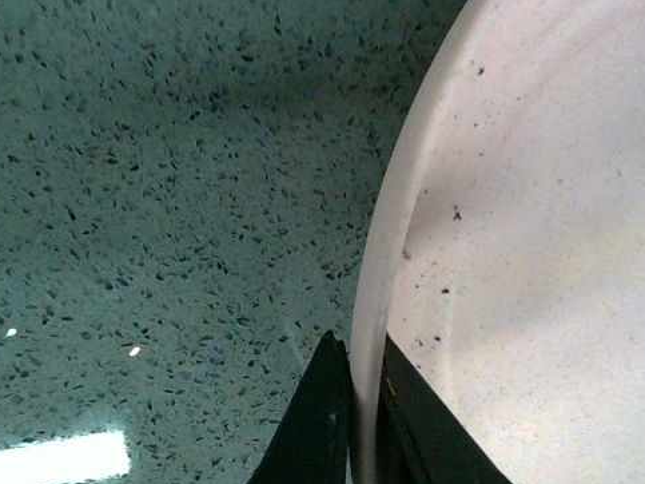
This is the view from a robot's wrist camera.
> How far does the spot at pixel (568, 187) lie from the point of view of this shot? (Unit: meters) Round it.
about 0.13 m
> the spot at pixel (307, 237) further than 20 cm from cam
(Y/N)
N
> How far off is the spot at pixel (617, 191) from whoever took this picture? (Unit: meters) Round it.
about 0.14 m
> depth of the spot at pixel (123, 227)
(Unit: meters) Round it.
about 0.14 m
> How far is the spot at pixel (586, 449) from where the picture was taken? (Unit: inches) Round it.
about 6 in
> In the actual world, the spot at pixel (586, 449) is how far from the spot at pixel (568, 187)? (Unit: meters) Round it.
about 0.07 m
